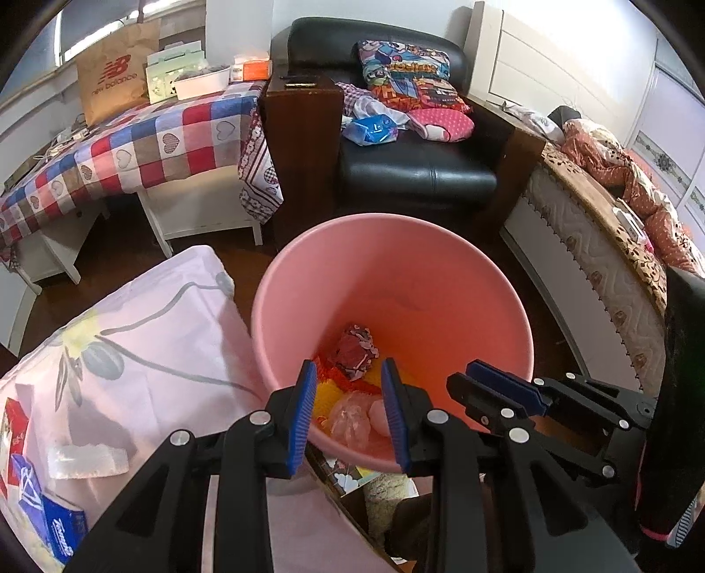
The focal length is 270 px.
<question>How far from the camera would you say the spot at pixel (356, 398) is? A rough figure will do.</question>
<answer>34 cm</answer>
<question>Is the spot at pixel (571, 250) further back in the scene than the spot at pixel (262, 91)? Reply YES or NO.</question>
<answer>YES</answer>
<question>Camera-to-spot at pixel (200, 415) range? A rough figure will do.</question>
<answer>16 cm</answer>
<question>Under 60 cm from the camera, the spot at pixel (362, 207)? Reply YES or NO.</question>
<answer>NO</answer>
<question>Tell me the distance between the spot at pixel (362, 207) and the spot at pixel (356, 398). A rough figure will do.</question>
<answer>57 cm</answer>
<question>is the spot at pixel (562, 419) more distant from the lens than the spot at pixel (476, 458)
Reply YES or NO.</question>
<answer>YES</answer>
